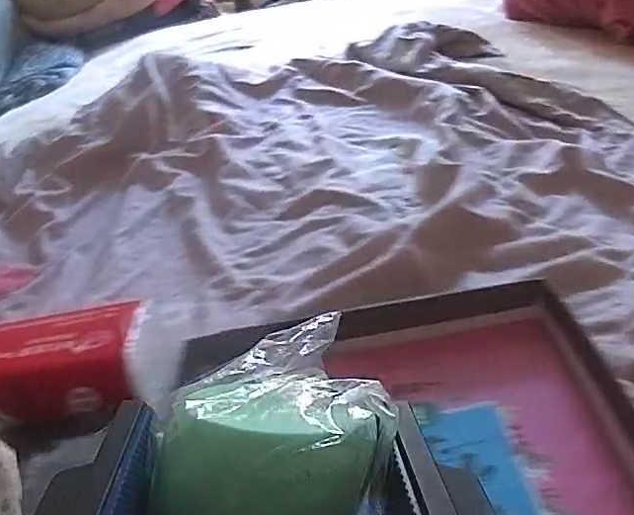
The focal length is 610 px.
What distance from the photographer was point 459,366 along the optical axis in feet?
1.108

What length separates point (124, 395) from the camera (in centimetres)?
27.7

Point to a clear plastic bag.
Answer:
(263,502)

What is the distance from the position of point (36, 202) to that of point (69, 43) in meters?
1.213

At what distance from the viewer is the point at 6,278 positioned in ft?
1.771

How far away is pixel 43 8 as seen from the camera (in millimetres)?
1692

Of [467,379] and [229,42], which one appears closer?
[467,379]

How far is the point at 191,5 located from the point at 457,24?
1071 millimetres

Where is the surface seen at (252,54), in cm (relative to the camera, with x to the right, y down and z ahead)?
(-12.8, -41.4, 119.7)

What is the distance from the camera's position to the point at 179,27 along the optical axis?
169.4 cm

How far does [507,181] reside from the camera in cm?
52.7

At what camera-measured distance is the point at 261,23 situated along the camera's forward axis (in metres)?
1.486

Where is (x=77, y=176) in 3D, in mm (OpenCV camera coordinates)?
(-279, -96, 673)

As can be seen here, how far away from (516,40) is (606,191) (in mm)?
600

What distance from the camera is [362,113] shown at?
0.756 m

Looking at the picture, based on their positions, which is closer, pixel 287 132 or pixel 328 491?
pixel 328 491

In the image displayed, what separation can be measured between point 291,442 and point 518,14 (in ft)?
3.959

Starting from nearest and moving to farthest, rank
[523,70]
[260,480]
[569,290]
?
1. [260,480]
2. [569,290]
3. [523,70]
